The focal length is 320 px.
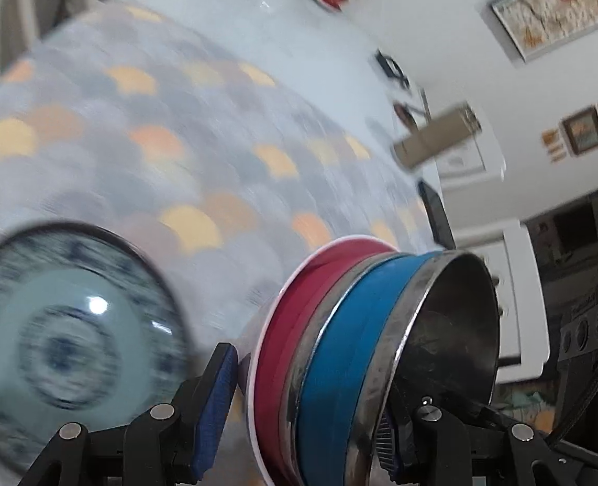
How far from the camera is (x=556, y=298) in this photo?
365.6cm

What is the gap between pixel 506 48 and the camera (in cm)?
80.3

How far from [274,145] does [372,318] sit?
32.1cm

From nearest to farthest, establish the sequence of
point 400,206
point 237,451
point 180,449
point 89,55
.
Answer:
point 180,449 < point 237,451 < point 89,55 < point 400,206

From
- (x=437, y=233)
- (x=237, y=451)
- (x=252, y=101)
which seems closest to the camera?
(x=237, y=451)

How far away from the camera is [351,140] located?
19.35 inches

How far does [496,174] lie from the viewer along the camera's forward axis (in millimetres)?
721

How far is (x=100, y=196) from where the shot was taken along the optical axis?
22.0 cm

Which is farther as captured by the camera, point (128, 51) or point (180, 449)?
point (128, 51)

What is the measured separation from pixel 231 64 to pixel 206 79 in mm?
64

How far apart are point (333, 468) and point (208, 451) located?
0.120 feet

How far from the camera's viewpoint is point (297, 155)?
0.39 metres

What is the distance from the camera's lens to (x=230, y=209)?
0.984 ft

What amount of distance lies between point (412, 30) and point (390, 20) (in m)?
0.08

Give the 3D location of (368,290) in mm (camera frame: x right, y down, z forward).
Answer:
(22, 15, 99)

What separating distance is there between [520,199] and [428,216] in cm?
124.8

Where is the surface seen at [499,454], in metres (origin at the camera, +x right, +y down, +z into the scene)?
(0.054, 0.055, 0.059)

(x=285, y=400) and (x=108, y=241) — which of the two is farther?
(x=108, y=241)

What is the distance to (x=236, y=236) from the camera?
29.3cm

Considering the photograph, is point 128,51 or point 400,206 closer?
point 128,51

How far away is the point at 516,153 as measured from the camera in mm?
1181

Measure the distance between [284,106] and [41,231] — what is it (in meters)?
0.35

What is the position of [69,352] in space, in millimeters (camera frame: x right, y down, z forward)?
(-149, 68, 161)
